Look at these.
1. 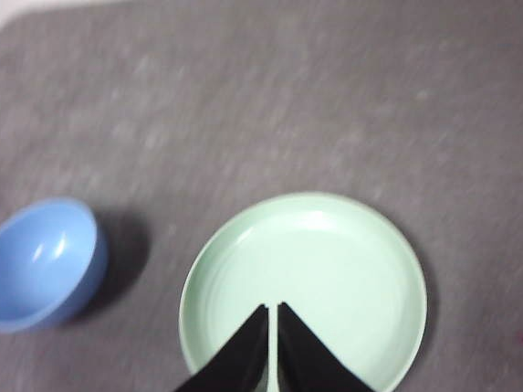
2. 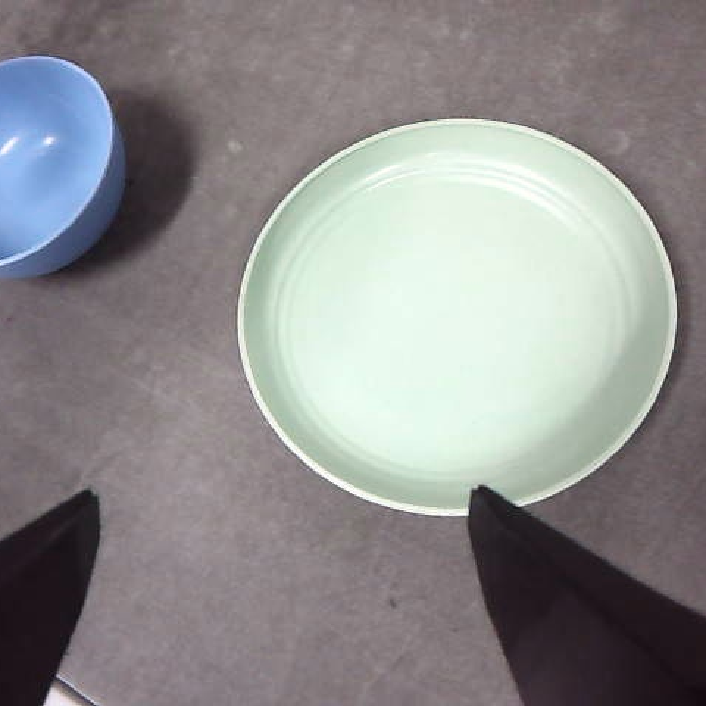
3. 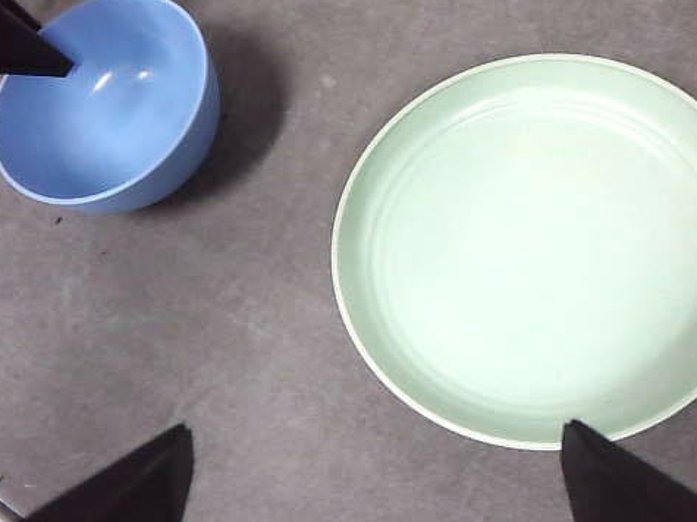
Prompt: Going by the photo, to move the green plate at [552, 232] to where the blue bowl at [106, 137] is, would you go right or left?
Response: left

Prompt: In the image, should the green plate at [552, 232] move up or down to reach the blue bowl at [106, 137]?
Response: up

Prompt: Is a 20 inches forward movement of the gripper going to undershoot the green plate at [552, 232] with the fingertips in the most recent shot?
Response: no

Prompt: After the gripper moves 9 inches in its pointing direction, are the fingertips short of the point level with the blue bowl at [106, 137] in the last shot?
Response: yes

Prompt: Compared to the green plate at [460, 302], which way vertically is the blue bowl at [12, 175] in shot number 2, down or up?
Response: up

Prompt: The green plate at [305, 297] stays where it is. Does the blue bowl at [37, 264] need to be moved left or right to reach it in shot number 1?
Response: right

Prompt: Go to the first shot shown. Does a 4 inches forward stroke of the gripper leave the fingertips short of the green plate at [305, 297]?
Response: yes

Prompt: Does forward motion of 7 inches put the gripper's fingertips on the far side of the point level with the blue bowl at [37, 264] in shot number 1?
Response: no

